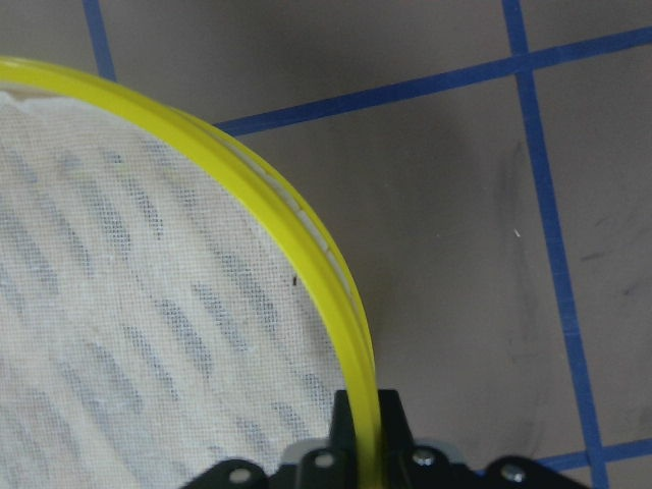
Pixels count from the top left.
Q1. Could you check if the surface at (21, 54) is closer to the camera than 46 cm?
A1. yes

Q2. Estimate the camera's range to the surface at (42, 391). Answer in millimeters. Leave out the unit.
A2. 195

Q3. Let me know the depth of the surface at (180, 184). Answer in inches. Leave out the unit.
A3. 6.7

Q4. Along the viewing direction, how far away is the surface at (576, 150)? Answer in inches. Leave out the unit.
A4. 10.3

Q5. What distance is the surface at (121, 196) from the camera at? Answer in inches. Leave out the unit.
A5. 7.0

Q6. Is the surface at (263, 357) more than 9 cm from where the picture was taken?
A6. yes

